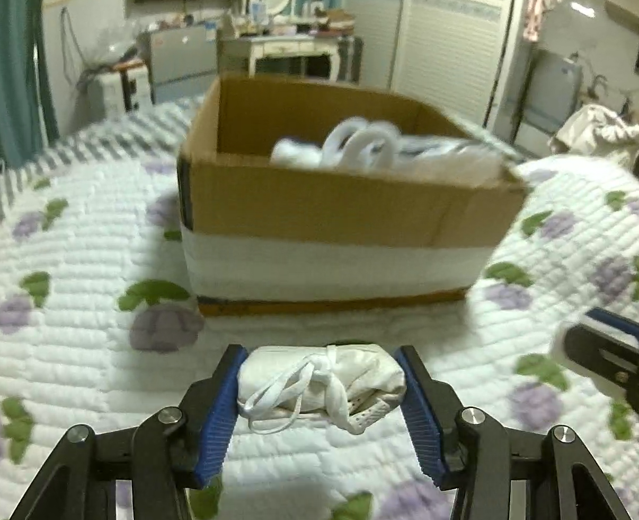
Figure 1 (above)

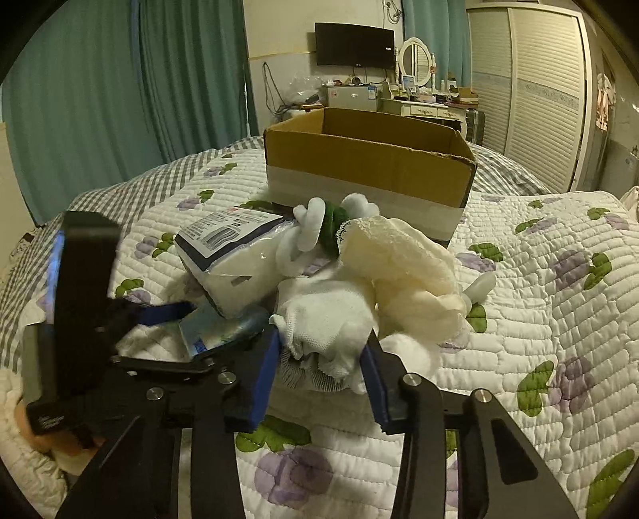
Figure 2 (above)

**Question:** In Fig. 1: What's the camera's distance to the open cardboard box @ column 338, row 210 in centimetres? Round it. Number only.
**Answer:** 16

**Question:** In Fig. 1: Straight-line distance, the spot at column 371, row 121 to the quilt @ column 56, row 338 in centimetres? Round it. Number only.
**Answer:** 34

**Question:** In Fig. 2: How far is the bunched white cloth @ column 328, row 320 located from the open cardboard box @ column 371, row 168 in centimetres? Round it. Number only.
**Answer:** 15

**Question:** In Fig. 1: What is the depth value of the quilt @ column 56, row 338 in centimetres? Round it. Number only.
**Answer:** 17

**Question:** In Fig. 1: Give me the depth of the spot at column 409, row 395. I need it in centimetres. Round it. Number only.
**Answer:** 9

